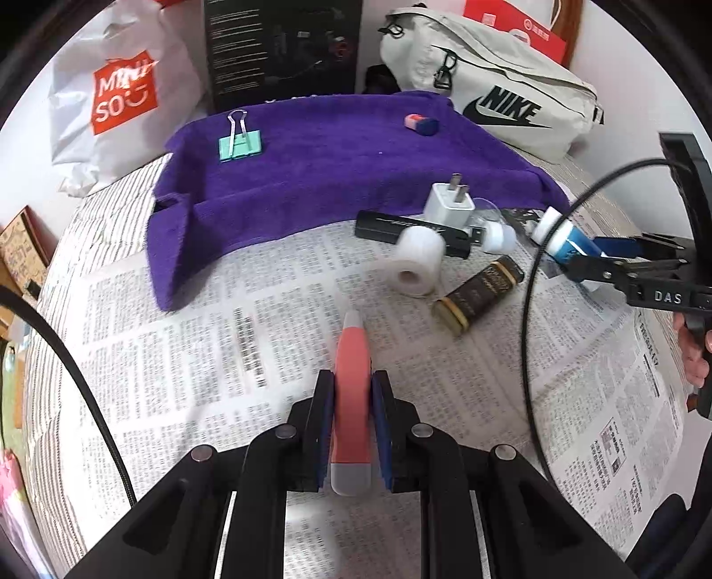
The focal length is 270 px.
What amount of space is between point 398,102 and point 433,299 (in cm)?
29.5

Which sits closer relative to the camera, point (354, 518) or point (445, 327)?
point (354, 518)

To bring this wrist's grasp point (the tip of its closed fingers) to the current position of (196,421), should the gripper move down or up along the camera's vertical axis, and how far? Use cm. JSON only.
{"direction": "down", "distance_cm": 2.0}

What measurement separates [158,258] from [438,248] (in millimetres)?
163

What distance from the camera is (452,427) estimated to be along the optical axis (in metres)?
0.117

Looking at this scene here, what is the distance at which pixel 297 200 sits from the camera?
0.509 feet

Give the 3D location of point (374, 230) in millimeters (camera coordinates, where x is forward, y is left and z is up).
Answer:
(170, -15, 51)

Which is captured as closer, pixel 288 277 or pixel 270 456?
pixel 270 456

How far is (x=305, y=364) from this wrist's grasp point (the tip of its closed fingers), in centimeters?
2.4

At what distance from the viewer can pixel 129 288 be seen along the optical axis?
0.146 meters

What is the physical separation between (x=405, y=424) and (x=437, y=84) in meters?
0.394

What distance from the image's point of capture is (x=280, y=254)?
16.8 centimetres

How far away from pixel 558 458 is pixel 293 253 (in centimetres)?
20.4

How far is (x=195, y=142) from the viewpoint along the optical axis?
21.3 cm

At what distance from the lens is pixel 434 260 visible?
14.5 cm

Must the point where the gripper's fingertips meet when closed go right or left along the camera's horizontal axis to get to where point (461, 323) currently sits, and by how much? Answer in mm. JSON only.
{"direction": "right", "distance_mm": 59}

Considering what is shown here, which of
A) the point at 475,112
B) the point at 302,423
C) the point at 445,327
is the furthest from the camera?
the point at 475,112

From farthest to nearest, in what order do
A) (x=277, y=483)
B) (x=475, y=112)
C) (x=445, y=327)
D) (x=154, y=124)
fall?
(x=475, y=112), (x=154, y=124), (x=445, y=327), (x=277, y=483)

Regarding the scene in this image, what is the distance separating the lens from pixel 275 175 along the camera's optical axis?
208 millimetres

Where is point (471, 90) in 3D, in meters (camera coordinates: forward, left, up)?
(0.258, -0.166, 0.302)

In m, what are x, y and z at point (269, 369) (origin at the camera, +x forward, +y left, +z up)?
(0.129, 0.041, -0.029)

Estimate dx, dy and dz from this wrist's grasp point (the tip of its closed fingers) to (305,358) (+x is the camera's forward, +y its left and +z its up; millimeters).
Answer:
(3, 23, 11)

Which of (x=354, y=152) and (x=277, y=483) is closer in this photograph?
(x=277, y=483)

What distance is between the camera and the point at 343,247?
17.3cm

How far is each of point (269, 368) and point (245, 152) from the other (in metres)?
0.216

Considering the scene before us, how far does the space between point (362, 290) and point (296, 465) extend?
108 mm

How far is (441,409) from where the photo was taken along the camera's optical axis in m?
0.122
